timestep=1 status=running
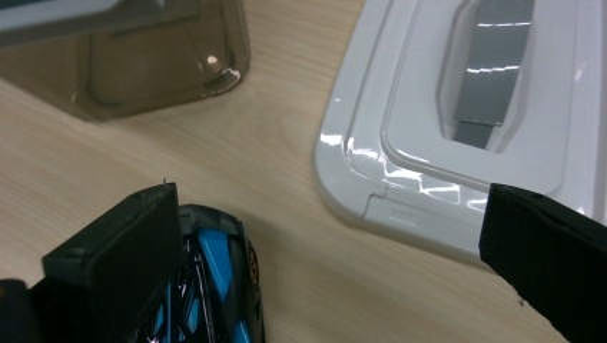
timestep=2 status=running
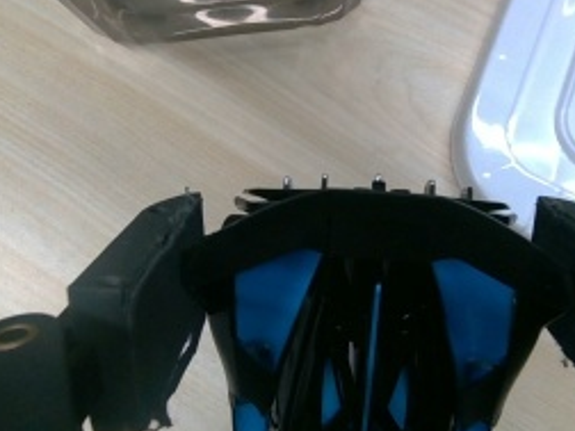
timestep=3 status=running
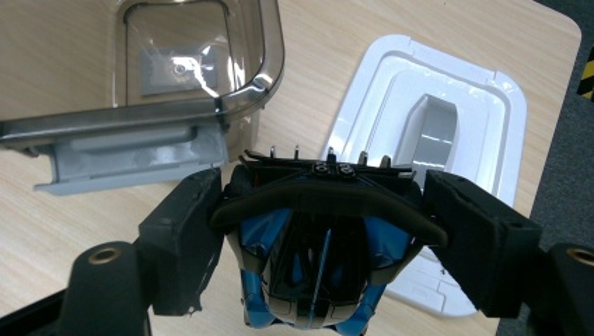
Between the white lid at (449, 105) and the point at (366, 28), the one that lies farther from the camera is the point at (366, 28).
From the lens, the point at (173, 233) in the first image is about 7.8cm away.
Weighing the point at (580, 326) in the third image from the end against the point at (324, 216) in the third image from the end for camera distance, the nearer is the point at (580, 326) in the third image from the end.
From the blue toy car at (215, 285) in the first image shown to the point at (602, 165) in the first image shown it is 21.0cm.
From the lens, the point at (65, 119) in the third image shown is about 13.3cm away.
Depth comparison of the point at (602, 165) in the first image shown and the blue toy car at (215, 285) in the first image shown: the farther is the point at (602, 165) in the first image shown.
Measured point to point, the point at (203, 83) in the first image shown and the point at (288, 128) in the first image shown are 6.1cm apart.
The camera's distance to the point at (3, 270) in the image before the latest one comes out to 20.9cm.
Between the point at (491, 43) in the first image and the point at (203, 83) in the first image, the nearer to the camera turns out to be the point at (491, 43) in the first image.
